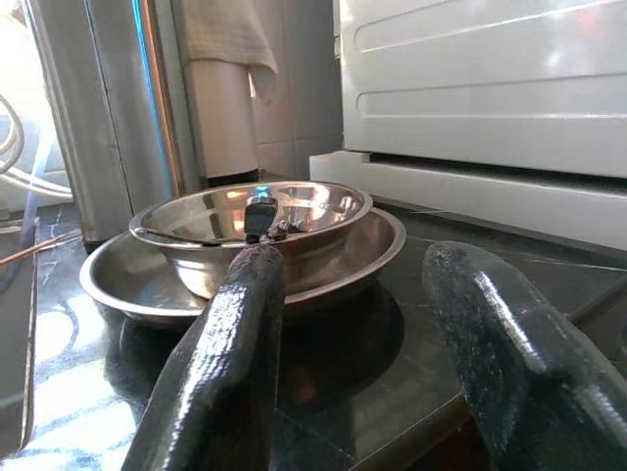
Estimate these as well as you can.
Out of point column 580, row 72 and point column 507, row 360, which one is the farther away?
point column 580, row 72
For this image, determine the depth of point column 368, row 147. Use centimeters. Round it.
55 cm
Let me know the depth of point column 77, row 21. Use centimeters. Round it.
29 cm
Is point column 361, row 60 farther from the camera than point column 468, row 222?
yes
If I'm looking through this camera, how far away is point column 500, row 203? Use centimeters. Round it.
40 cm
